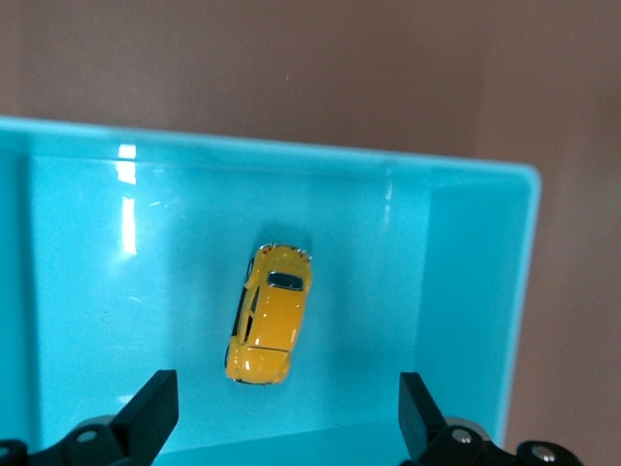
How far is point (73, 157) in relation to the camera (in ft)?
0.752

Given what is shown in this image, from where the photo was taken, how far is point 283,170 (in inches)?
10.52

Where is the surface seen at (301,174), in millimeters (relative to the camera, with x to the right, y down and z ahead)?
(-9, -46, 275)

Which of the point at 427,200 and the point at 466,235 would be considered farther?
the point at 427,200

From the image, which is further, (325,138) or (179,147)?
(325,138)

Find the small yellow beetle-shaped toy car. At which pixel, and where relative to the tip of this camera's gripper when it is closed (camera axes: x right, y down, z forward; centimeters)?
(270, 314), offset (-1.8, -1.2, 8.0)

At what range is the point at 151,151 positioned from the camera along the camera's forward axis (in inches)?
8.34

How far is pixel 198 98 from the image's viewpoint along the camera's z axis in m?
0.248

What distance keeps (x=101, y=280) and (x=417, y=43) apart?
0.943 ft

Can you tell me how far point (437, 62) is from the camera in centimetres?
29.7

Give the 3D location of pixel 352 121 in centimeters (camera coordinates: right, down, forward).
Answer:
(2.9, -8.7, 28.2)

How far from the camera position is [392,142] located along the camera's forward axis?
11.59 inches

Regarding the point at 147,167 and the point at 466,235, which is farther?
the point at 466,235

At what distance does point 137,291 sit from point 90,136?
131 mm

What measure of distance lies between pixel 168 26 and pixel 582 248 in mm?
414

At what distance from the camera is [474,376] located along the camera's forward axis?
28.0 cm

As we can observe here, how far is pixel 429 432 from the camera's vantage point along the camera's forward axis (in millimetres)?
113

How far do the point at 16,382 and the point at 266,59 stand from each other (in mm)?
261
